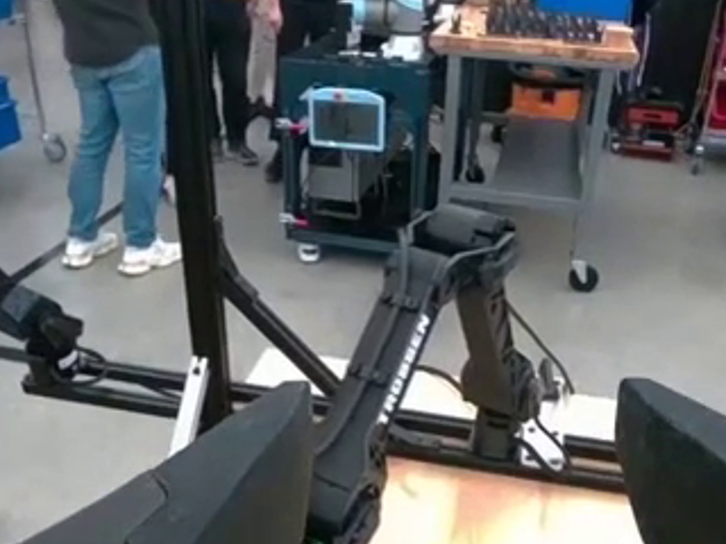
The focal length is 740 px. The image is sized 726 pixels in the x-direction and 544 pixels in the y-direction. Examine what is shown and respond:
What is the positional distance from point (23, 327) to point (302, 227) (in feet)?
7.632

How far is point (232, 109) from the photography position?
382.3cm

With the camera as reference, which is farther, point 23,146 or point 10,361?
point 23,146

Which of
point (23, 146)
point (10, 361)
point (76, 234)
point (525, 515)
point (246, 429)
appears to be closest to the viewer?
point (246, 429)

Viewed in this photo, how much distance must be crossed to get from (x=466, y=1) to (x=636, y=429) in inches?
138.10

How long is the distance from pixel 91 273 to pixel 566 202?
1.994 metres

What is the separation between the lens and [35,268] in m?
3.116

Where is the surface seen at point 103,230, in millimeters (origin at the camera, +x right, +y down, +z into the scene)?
(-1175, -189, 3382)

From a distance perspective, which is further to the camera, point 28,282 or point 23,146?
point 23,146

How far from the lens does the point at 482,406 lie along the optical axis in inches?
34.57

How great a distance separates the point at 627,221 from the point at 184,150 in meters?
3.280

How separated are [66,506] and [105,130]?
1442 millimetres

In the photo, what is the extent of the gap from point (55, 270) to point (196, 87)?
8.676 feet

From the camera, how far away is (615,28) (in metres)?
2.863

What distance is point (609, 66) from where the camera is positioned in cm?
259.6

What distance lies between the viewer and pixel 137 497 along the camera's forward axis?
0.070 metres

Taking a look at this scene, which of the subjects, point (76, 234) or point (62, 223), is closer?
point (76, 234)

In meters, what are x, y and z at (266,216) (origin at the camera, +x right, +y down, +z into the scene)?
(-0.459, -0.267, 3.578)

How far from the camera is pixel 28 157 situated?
4.171 m

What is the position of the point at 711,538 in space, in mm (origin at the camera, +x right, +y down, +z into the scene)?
(38, 29, 78)

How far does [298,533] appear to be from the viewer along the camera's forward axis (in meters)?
0.094

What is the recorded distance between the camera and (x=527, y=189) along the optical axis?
10.095ft

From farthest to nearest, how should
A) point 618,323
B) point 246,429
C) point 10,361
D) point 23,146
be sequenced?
point 23,146, point 618,323, point 10,361, point 246,429
